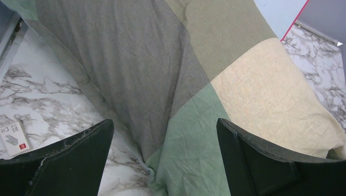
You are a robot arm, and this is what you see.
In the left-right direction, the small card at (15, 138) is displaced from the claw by 11.1 inches to the left.
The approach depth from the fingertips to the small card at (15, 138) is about 2.8 inches.
